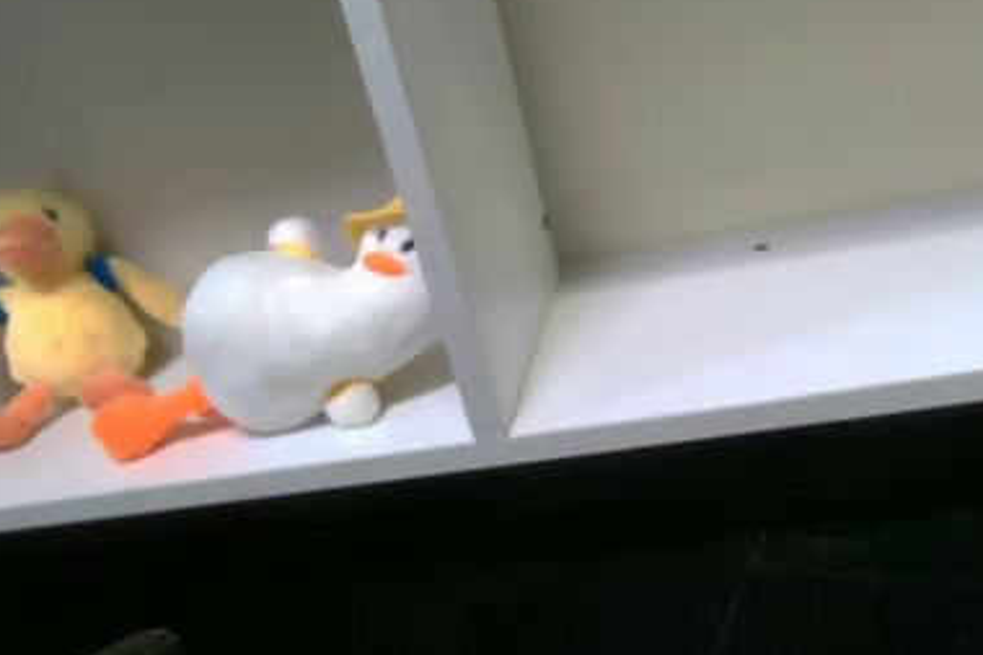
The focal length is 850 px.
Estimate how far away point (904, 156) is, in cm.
45.3
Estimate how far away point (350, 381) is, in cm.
34.8
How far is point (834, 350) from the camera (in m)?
0.327
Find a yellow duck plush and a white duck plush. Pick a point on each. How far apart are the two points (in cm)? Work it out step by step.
Yellow duck plush: at (58, 317), depth ≈ 42.3 cm
White duck plush: at (303, 330), depth ≈ 33.4 cm
Difference across the image ≈ 15.6 cm
Depth difference = 42.3 − 33.4 = 8.9 cm
Total distance = √(difference across the image² + depth difference²) = √(15.6² + 8.9²) = 18.0 cm
